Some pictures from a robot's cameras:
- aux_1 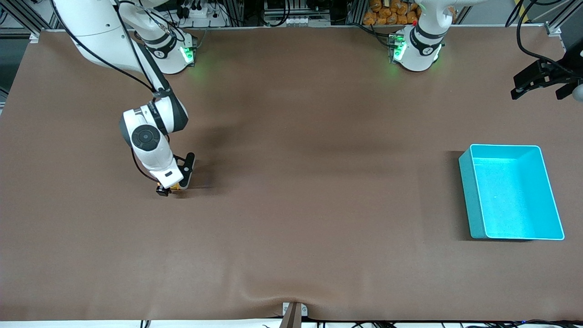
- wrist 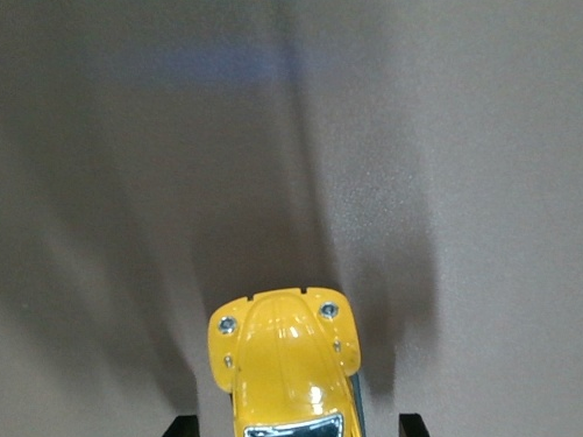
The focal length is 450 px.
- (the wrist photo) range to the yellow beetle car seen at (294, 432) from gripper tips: 2.7 cm
